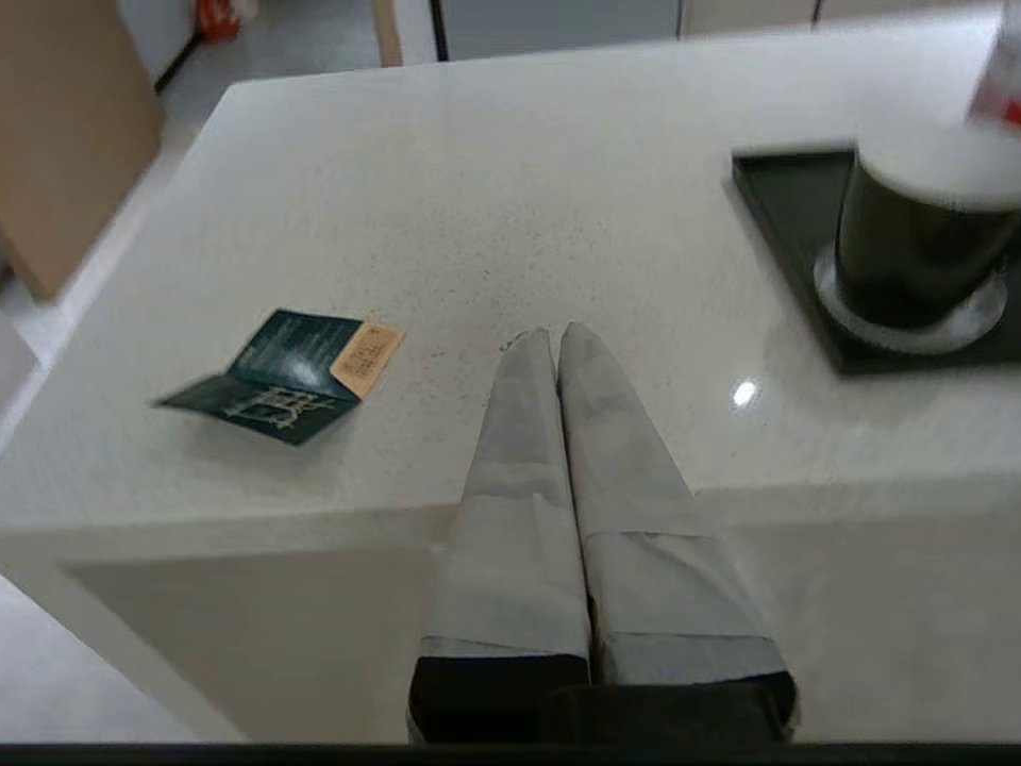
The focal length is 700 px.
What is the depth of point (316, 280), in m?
0.495
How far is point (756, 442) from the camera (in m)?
0.364
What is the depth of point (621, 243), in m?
0.500
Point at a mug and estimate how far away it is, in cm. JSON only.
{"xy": [951, 184], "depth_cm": 33.5}
